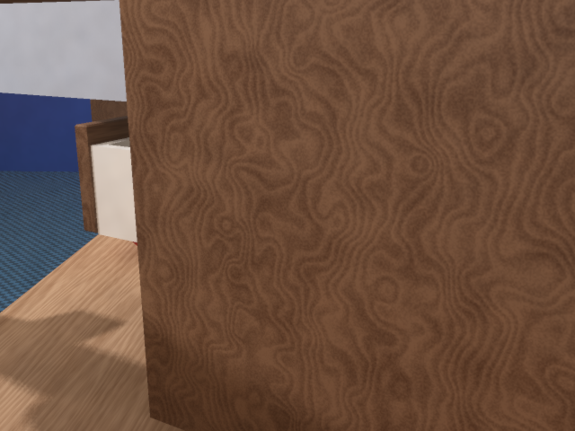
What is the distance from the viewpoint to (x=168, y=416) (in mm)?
515

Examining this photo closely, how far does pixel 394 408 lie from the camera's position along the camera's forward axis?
1.347 feet

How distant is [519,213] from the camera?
1.143 ft

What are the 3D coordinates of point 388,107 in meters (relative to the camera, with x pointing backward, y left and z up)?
(-0.373, -0.048, 0.051)

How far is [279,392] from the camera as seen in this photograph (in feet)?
1.49

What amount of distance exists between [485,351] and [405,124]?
11.3cm

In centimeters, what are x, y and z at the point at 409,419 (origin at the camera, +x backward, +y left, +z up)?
(-40.7, -6.3, -10.5)

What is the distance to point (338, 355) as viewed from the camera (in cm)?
42.4

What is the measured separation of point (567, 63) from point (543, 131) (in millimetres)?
30

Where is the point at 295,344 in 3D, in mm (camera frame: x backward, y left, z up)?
(-439, -4, -72)

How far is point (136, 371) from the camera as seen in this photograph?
593mm

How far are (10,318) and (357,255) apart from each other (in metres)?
0.41

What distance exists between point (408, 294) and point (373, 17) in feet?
0.44

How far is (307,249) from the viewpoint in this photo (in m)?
0.42

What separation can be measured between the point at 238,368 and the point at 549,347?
18.8 centimetres

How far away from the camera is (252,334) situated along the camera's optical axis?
0.46m

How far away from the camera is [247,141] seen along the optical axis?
0.43 meters
